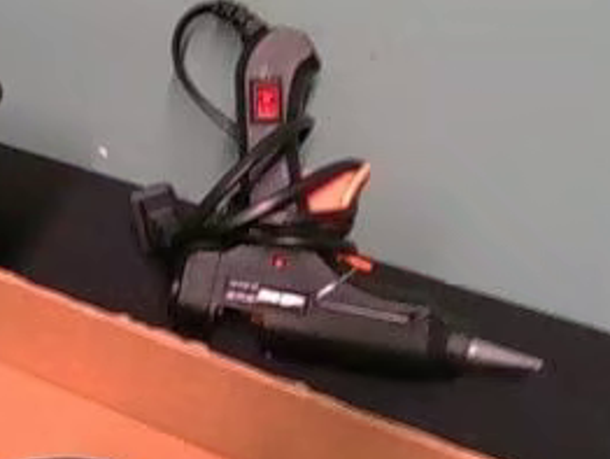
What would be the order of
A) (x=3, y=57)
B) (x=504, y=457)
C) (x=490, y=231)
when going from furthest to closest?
(x=3, y=57)
(x=490, y=231)
(x=504, y=457)

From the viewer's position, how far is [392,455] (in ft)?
0.85

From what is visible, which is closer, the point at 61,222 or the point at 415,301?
the point at 415,301

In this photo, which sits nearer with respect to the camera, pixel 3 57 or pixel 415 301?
pixel 415 301

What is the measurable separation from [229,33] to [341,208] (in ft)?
0.26

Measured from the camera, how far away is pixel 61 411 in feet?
0.94

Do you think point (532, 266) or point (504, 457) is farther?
point (532, 266)

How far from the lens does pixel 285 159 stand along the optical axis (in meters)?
0.32

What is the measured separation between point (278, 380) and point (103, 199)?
0.501 ft

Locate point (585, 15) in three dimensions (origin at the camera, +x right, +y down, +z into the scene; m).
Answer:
(0.083, -0.064, 0.296)

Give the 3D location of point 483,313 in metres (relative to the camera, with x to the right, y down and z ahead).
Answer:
(0.065, 0.032, 0.359)

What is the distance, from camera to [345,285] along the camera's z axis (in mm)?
314

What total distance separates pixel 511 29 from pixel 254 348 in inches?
5.29

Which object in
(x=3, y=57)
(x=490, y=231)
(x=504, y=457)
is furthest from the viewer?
(x=3, y=57)

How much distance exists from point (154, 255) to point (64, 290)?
0.121ft

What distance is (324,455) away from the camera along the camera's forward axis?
10.55 inches

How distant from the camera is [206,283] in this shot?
0.31m

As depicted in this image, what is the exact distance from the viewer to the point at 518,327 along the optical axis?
0.36 m

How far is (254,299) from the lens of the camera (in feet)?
1.02

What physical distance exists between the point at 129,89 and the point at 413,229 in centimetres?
12.5

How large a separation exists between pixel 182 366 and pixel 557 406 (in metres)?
0.14

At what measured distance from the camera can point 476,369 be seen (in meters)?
0.33

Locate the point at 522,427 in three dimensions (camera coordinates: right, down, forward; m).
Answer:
(0.071, 0.066, 0.317)
